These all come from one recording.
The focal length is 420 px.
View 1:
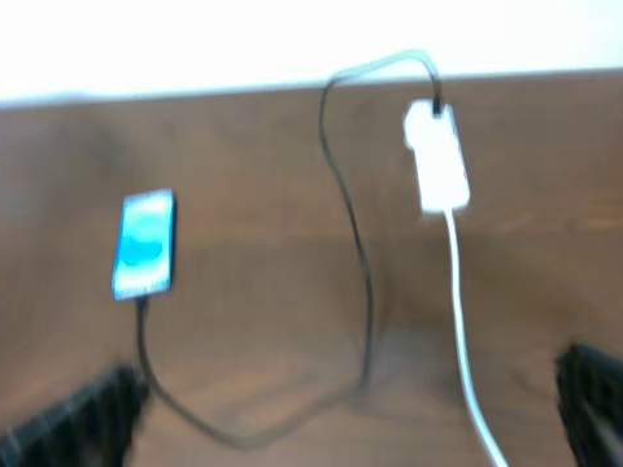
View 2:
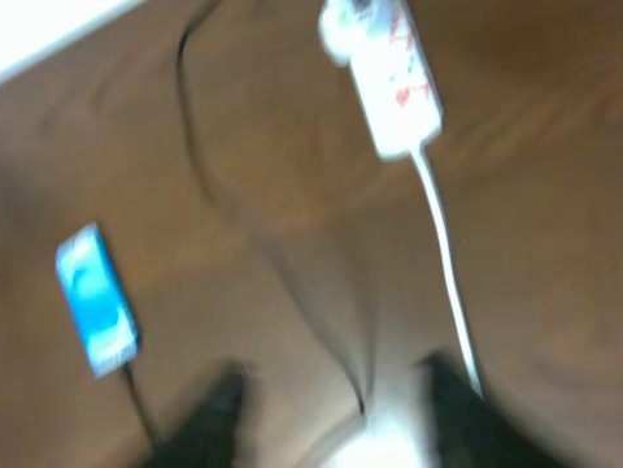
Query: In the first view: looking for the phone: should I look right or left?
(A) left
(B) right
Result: (A) left
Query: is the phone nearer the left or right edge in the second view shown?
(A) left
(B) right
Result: (A) left
